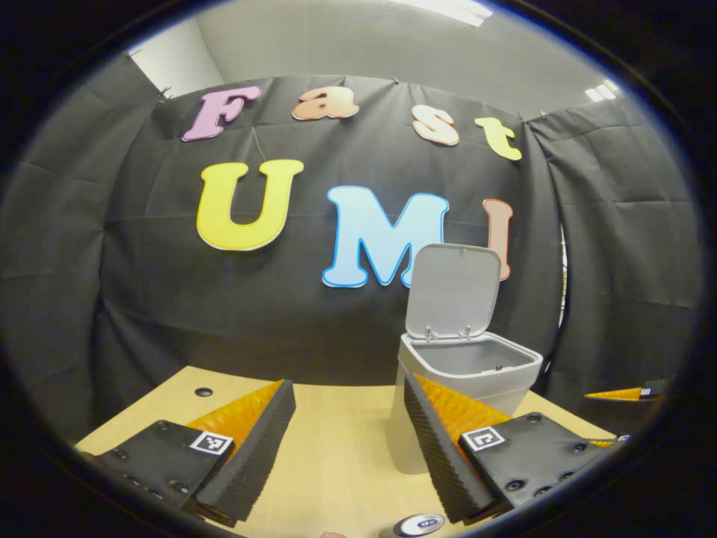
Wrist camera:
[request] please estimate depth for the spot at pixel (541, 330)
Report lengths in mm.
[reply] Roughly 770 mm.
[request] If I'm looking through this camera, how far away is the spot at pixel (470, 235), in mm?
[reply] It's roughly 704 mm from the lens.
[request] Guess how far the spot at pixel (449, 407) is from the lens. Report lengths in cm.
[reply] Close to 9.7 cm.
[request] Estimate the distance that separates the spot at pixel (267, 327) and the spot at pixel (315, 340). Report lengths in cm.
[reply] Approximately 14.3 cm.
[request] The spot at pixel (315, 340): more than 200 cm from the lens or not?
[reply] no
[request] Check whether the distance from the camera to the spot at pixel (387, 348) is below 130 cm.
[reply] yes
